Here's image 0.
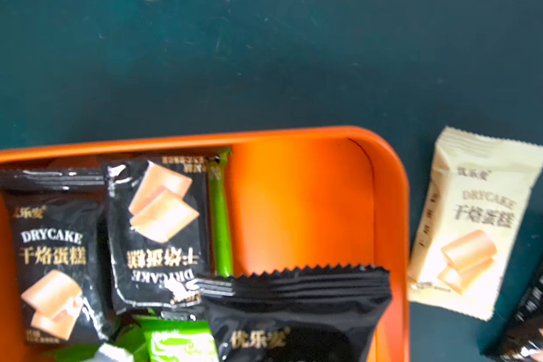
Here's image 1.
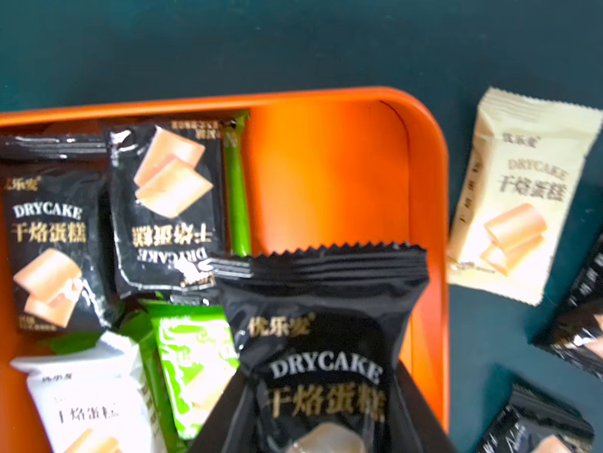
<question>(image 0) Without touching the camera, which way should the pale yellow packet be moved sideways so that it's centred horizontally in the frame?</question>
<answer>left</answer>
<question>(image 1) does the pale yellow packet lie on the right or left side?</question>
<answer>right</answer>
